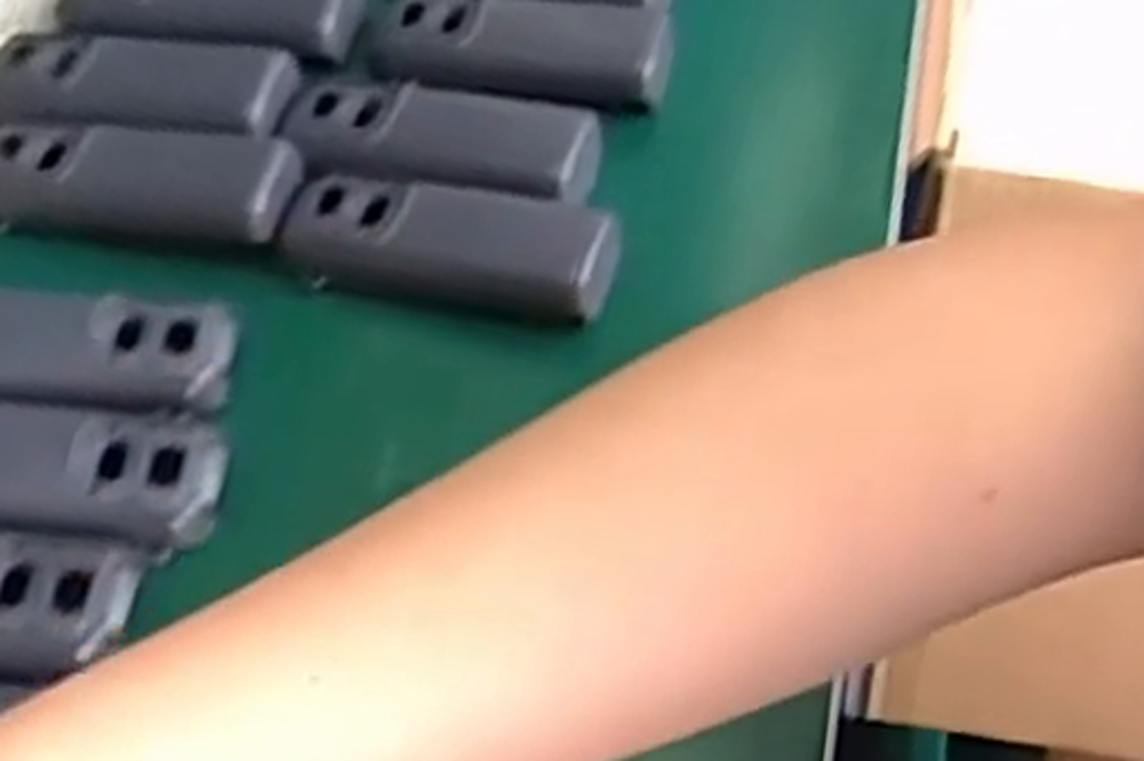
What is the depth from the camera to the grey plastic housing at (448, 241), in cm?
53.7
